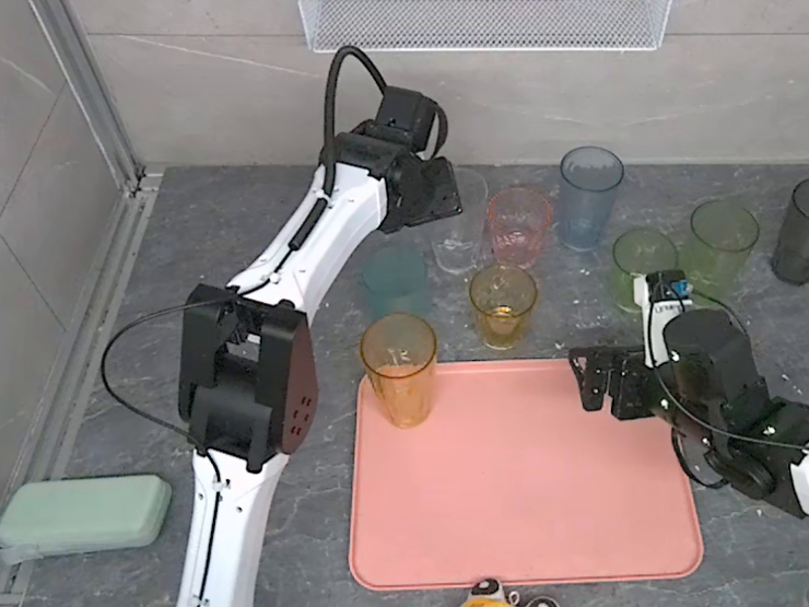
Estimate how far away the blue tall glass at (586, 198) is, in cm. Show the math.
Actual size ~ 15.3 cm
Opposite edges: (576, 251), (597, 145)
Size in pixels = sqrt((597 - 576)**2 + (251 - 145)**2) = 108 px
Focal length ~ 800 px
Depth = focal length * actual size / size in pixels = 800 * 15.3 / 108 = 113.3 cm
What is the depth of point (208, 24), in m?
1.074
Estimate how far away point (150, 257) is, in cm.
113.7
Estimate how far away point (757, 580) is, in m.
0.848
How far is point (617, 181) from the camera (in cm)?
103.1
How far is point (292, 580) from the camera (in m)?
0.846
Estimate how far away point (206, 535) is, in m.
0.630
